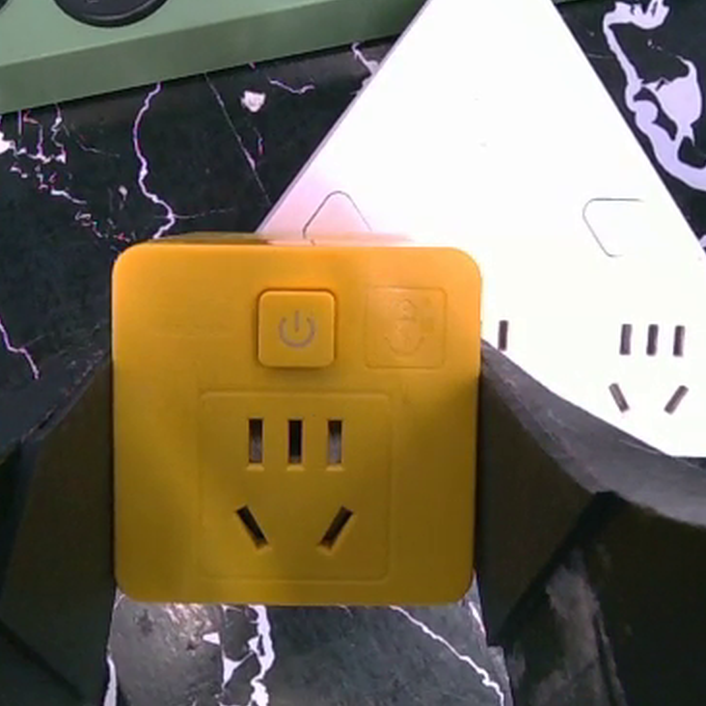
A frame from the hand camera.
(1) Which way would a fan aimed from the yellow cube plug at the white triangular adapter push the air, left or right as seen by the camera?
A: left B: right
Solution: B
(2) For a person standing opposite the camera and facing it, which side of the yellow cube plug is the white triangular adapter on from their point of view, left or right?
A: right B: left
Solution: B
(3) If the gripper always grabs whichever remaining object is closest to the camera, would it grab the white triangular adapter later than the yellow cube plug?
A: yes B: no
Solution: A
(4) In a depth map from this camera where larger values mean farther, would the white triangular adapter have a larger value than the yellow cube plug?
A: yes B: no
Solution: A
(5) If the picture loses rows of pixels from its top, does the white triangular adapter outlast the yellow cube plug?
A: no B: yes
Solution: A
